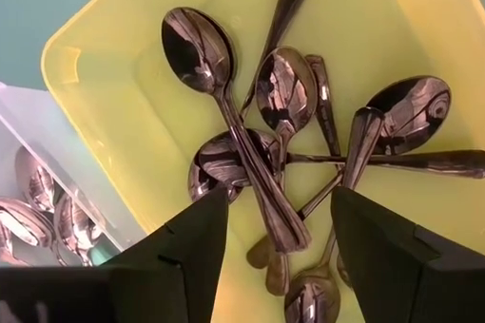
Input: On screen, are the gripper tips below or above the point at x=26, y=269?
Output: In the camera image, the gripper tips are above the point at x=26, y=269.
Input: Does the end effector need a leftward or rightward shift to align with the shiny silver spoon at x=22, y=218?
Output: The shiny silver spoon at x=22, y=218? left.
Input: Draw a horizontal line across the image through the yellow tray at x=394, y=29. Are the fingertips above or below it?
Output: The fingertips appear below the yellow tray at x=394, y=29 in the image.
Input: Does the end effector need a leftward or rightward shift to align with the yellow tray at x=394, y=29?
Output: The yellow tray at x=394, y=29? right.
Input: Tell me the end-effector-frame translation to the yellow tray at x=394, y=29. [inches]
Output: It's 2.6in to the right, 2.3in up and 3.6in forward in the gripper's frame.
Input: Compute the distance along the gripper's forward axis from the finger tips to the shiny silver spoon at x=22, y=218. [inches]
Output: About 4.5in along the axis.
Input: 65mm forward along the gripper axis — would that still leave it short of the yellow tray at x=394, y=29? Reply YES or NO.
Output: YES.
